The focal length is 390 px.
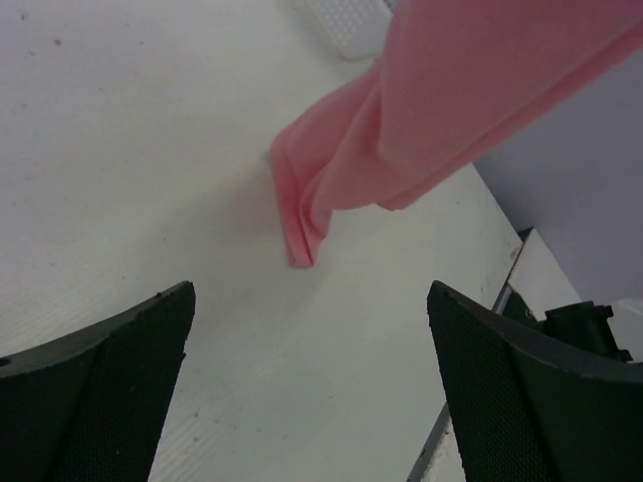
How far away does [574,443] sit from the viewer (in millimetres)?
64

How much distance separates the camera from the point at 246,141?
1.299ft

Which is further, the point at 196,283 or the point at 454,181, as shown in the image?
the point at 454,181

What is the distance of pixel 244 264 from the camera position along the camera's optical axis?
343mm

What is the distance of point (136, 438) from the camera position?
105mm

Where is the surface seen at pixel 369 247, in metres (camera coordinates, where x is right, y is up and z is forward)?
(0.047, -0.004, 0.451)

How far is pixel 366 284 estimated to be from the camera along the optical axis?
426 mm

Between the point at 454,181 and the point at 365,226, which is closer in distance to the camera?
the point at 365,226

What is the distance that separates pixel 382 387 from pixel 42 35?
423 millimetres

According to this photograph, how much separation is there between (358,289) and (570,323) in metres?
0.251

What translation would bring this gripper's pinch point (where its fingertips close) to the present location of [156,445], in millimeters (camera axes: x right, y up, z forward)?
(-44, -37, -29)

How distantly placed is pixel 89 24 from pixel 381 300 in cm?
37.7

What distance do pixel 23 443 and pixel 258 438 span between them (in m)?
0.257

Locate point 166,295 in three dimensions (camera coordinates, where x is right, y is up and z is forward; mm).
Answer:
(-54, -17, 130)

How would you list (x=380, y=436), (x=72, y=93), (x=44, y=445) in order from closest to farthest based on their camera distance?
(x=44, y=445)
(x=72, y=93)
(x=380, y=436)

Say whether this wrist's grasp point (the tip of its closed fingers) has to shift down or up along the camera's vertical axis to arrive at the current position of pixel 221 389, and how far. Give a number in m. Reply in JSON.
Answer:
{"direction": "down", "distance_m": 0.085}

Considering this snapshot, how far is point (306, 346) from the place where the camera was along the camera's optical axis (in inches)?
13.89

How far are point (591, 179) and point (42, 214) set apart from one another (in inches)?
29.92

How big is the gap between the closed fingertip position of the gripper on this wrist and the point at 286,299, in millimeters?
213

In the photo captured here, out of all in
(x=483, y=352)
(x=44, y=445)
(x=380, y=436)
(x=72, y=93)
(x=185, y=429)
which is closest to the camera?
(x=44, y=445)

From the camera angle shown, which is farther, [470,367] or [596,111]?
[596,111]

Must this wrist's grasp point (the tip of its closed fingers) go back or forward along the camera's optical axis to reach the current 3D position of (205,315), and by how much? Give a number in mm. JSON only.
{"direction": "forward", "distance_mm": 158}

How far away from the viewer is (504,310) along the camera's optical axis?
0.573 meters

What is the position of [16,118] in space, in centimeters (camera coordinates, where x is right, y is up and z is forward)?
(-21.9, 8.8, 27.3)

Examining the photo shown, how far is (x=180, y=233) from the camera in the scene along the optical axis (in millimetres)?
317

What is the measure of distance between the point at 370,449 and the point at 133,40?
431 mm

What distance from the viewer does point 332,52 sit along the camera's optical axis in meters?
0.547
